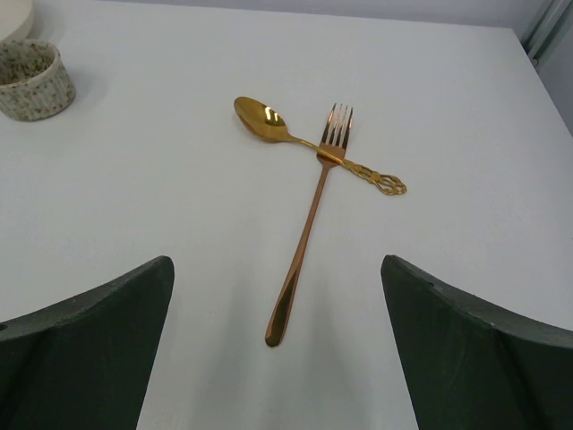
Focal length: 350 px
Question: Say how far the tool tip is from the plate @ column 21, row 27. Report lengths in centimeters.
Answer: I estimate 40.1 centimeters.

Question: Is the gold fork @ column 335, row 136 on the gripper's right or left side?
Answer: From what I can see, right.

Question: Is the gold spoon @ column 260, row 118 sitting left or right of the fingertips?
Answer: Left for the gold spoon @ column 260, row 118.

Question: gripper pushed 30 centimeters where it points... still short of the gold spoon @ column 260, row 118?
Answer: no

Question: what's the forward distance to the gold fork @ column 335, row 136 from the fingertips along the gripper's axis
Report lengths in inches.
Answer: 6.9 inches or so.

